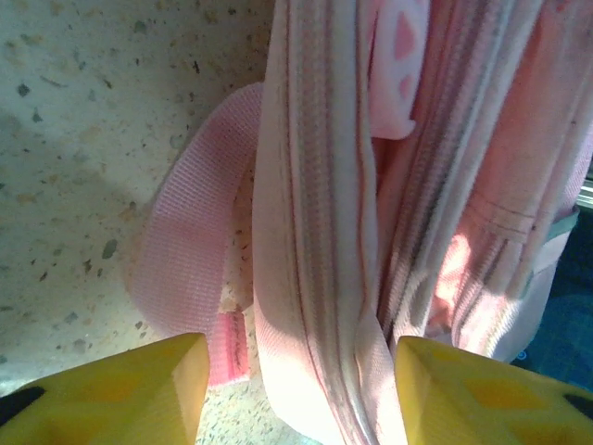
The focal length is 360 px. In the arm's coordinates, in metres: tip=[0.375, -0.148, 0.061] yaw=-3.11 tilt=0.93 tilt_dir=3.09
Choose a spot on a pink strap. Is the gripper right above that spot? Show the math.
Pink strap: pixel (178, 277)
Where the gripper would land: (185, 281)
Gap right in the image ≈ -0.002 m
Gap up in the image ≈ 0.003 m
Image right, in the arm's axes = (cos(yaw), sin(yaw)) = (cos(-3.11), sin(-3.11)) = (-1.000, -0.032)
Image up, in the arm's axes = (-sin(yaw), cos(yaw)) = (0.032, -1.000)
Move = gap right * image right + gap up * image up = -0.002 * (-1.000, -0.032) + 0.003 * (0.032, -1.000) = (0.002, -0.003) m
New position = tip + move = (0.375, -0.148) + (0.002, -0.003) = (0.377, -0.151) m
Distance to move = sqrt(0.002^2 + (-0.003)^2) = 0.004 m
Lined up (within 0.02 m)? 0.004 < 0.02, so yes
